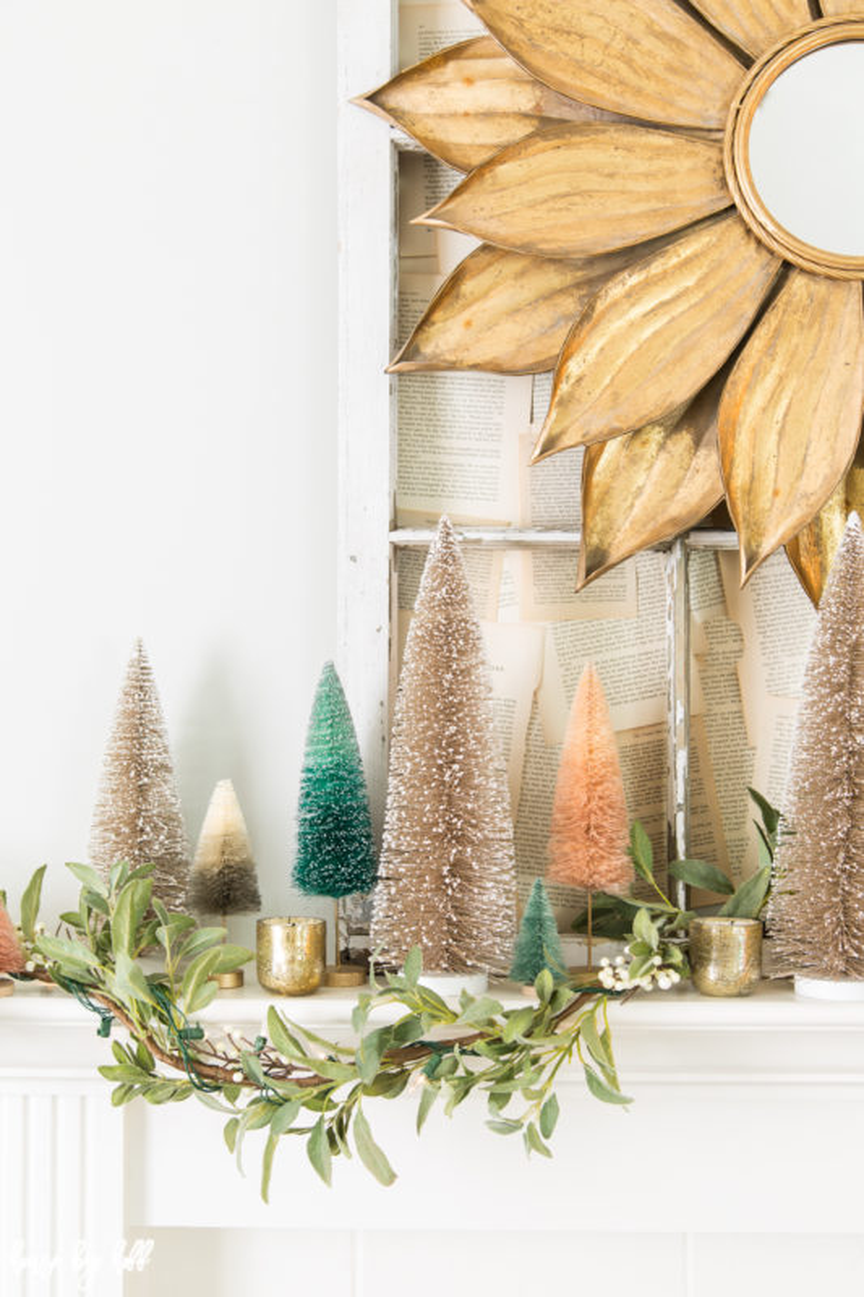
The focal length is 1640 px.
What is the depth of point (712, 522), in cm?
156.6
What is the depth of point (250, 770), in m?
1.60
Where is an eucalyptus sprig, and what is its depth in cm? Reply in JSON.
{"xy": [297, 1054], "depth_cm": 135.2}
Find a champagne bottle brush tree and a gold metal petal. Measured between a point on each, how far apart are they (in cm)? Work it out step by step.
Champagne bottle brush tree: at (446, 791), depth ≈ 142.7 cm
Gold metal petal: at (585, 190), depth ≈ 148.9 cm
Difference in the image plane ≈ 55.6 cm
Depth difference = 148.9 - 142.7 = 6.2 cm
Total distance = sqrt(difference in the image plane^2 + depth difference^2) = sqrt(55.6^2 + 6.2^2) = 55.9 cm
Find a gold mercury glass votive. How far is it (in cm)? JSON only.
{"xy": [290, 955], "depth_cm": 142.7}
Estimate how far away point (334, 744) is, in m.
1.47
